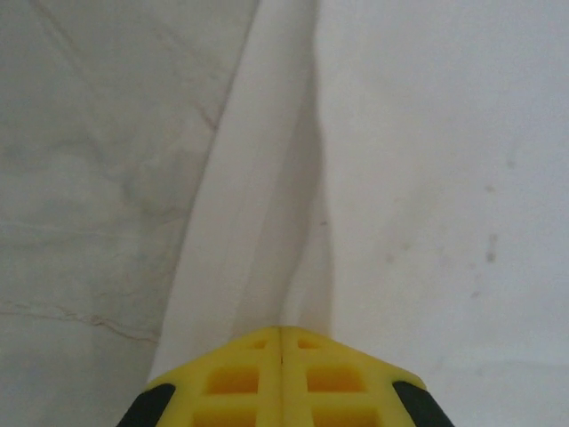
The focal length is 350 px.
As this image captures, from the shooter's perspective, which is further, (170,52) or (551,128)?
(551,128)

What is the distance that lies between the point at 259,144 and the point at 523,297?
0.376 ft

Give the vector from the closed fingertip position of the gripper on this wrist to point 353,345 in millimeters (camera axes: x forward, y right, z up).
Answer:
(21, 23, -7)

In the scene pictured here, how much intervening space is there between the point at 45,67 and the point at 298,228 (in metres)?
0.079

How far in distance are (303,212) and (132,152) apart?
0.051 meters

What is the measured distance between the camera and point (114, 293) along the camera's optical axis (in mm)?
94

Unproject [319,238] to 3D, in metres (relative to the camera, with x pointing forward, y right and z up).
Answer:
(0.108, 0.012, -0.007)

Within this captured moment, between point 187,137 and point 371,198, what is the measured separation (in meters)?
0.059

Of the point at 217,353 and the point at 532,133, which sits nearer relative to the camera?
the point at 217,353

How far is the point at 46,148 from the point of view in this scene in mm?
88

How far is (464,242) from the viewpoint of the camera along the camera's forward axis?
122mm

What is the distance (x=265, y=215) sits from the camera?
10.3 centimetres

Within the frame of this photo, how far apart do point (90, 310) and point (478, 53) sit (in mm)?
146

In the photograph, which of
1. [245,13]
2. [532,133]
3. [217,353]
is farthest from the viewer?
[532,133]

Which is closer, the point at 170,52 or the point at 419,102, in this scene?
the point at 170,52

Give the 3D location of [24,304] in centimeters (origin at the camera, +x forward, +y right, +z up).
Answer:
(8.9, -6.5, -2.3)

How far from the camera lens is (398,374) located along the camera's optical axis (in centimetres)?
6.6

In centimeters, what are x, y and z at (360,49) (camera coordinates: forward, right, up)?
(10.8, 2.5, 5.1)

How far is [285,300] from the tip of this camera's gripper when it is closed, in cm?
1.7

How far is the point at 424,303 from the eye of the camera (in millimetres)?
119

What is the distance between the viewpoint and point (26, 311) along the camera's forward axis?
0.089 meters

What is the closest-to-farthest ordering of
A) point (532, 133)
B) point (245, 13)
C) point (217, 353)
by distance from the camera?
point (217, 353), point (245, 13), point (532, 133)

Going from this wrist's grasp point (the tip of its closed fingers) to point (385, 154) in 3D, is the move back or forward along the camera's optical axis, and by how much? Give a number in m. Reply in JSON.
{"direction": "forward", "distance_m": 0.019}

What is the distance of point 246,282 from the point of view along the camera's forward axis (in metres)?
0.103

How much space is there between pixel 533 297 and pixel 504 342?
0.021 m

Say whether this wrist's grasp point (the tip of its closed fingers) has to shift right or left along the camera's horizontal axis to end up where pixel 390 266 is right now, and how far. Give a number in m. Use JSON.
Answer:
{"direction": "right", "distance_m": 0.036}

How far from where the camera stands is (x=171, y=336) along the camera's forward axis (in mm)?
98
